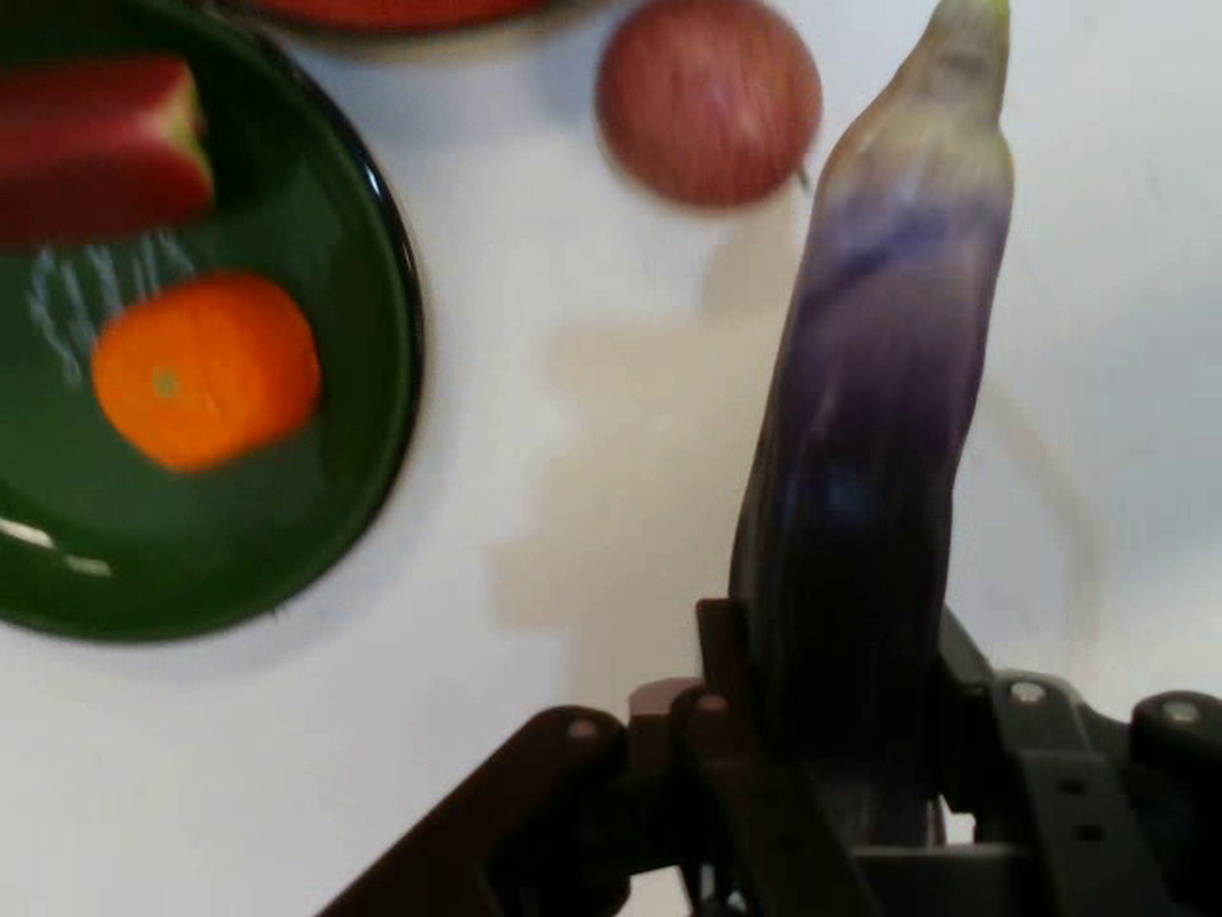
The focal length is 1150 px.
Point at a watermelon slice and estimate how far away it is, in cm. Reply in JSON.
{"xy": [104, 161], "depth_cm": 30.1}
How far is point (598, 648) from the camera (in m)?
0.409
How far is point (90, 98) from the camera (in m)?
0.303
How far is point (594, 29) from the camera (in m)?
0.356
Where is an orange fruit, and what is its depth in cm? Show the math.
Position in the image: (205, 371)
Opposite edges: (105, 414), (309, 328)
Size in the image = √((309 - 105)² + (414 - 328)²) = 221 px
Physical size ≈ 6.7 cm
Depth = focal length · physical size / size in the image = 1150 · 6.7 / 221 = 34.9 cm
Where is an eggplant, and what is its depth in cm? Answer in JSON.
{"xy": [842, 539], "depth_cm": 14.5}
